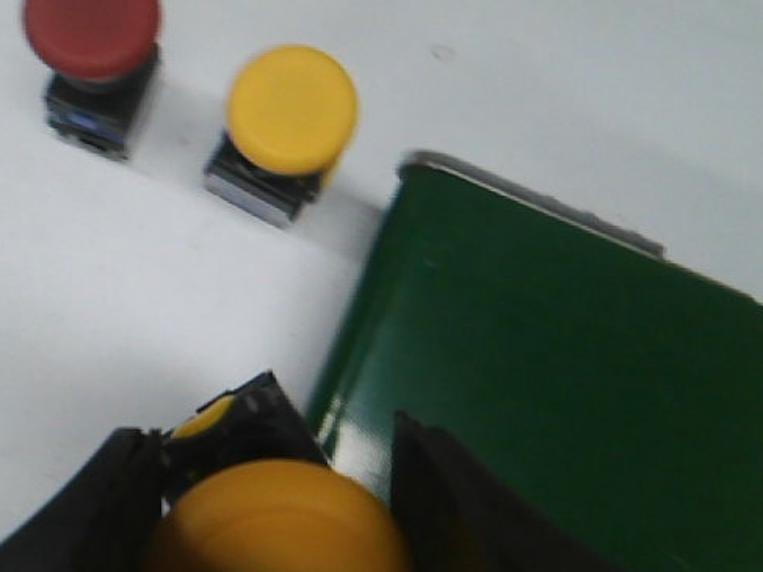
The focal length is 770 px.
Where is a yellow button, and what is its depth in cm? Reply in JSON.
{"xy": [292, 104], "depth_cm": 21.8}
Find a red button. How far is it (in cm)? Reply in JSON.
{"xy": [93, 13], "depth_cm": 21.5}
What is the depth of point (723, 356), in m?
0.229
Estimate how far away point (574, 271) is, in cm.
22.6
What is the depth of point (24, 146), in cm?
28.3
